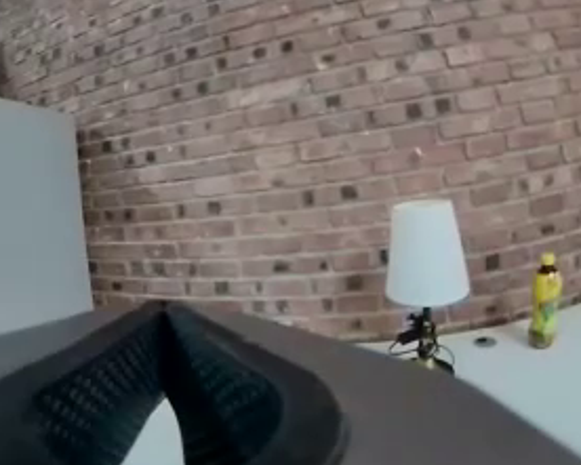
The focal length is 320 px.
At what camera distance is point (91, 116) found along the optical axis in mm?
860

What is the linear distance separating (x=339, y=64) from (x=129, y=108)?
64.7 cm

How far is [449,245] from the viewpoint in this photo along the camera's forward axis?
61.2 centimetres

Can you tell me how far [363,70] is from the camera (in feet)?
2.62

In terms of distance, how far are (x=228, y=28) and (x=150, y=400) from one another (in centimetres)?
94.4

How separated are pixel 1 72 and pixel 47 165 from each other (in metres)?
0.73

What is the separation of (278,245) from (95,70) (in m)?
0.83

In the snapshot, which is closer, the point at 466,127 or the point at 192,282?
the point at 466,127

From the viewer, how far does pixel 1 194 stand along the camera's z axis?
540 millimetres

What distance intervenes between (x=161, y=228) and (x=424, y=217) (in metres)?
0.69

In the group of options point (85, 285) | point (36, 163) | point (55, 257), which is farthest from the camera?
point (85, 285)

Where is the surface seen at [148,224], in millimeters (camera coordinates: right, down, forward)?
(-425, -12, 914)

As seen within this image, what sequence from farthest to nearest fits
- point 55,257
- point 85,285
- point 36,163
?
point 85,285, point 55,257, point 36,163

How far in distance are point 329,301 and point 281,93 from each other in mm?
575

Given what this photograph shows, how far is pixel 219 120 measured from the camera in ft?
2.76

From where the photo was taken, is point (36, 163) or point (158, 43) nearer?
point (36, 163)

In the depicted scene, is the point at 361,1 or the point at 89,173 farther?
the point at 89,173

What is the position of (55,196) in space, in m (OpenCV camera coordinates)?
(-0.651, -0.072, 0.734)

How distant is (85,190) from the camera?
2.988ft

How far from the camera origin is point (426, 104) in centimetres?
80.7

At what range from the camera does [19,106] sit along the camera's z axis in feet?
1.87

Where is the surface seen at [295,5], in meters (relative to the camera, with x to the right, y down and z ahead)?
(0.056, -0.618, 0.766)

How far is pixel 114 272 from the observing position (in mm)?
956
